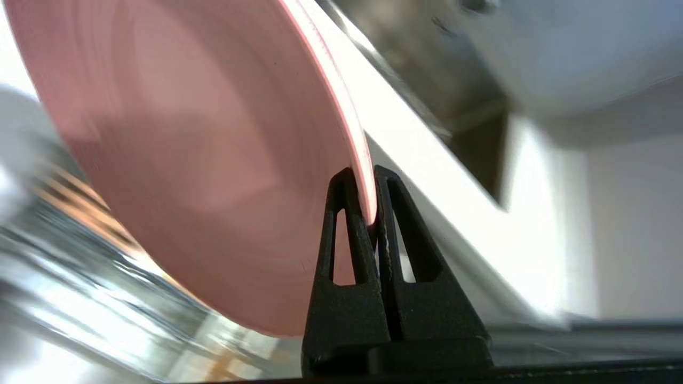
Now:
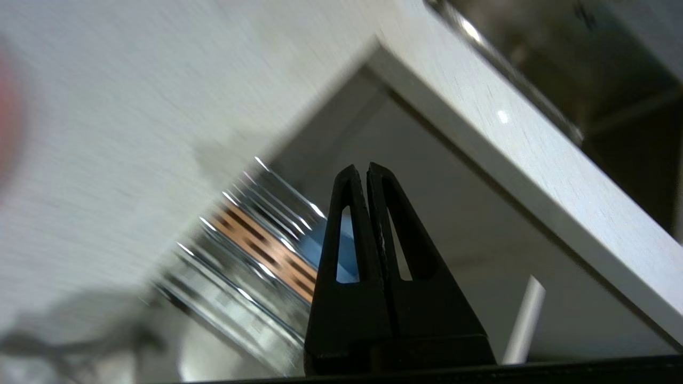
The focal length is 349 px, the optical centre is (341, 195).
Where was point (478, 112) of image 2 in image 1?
[351, 99]
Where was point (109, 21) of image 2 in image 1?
out of view
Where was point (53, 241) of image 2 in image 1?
out of view
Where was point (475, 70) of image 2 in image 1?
[350, 60]
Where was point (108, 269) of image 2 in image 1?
out of view
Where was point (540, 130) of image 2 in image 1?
[404, 121]
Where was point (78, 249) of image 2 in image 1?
out of view
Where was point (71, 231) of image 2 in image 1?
out of view
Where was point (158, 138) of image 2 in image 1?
out of view
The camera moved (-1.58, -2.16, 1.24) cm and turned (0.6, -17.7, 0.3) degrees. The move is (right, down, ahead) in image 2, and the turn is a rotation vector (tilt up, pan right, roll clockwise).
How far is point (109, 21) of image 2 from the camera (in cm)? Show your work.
In image 1: out of view, so can't triangulate
Depth ≈ 28.8 cm
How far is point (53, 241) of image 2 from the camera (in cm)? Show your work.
In image 1: out of view, so can't triangulate
Depth ≈ 22.4 cm
